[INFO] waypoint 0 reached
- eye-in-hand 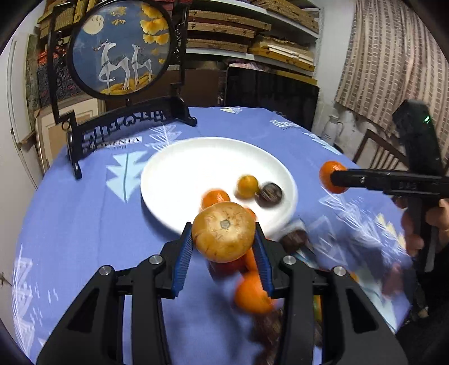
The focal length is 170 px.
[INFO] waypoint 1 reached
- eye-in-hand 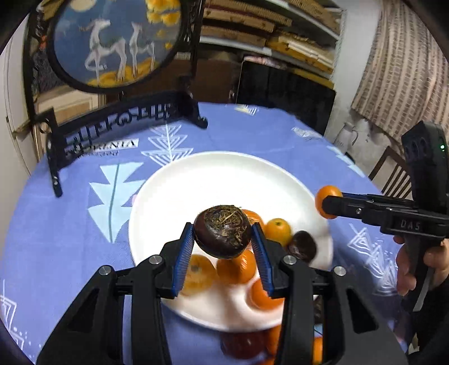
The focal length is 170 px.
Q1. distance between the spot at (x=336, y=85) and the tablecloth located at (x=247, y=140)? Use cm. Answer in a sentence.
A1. From the spot at (x=336, y=85) to the tablecloth located at (x=247, y=140) it is 160.2 cm.

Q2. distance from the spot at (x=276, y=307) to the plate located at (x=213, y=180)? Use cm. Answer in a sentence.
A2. A string stretched from the spot at (x=276, y=307) to the plate located at (x=213, y=180) would measure 20.2 cm.

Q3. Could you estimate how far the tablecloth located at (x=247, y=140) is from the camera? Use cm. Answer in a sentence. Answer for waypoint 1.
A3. The distance from the camera to the tablecloth located at (x=247, y=140) comes out to 41.8 cm.

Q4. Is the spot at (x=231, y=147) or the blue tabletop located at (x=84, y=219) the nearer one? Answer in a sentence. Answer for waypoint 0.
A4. Of the spot at (x=231, y=147) and the blue tabletop located at (x=84, y=219), the camera is closer to the blue tabletop located at (x=84, y=219).

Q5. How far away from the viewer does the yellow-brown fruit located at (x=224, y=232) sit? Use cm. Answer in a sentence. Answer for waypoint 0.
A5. The yellow-brown fruit located at (x=224, y=232) has a depth from the camera of 9.9 cm.

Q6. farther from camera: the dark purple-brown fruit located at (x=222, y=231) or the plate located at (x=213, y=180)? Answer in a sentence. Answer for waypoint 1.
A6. Of the two, the dark purple-brown fruit located at (x=222, y=231) and the plate located at (x=213, y=180), the farther is the plate.

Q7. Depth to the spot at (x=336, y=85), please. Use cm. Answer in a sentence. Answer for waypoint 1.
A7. The spot at (x=336, y=85) sits 122.3 cm from the camera.

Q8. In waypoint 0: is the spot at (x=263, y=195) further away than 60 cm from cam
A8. no

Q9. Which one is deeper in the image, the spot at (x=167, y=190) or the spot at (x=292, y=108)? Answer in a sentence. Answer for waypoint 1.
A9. Comparing the spot at (x=167, y=190) and the spot at (x=292, y=108), the more distant object is the spot at (x=292, y=108).

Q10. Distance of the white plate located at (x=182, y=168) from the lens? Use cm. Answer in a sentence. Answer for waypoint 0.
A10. From where the picture was taken, the white plate located at (x=182, y=168) is about 32.5 cm away.

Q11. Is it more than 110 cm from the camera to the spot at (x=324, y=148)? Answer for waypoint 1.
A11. no

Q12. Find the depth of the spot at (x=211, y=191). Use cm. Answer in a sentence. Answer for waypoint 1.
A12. The distance from the camera to the spot at (x=211, y=191) is 26.2 cm.

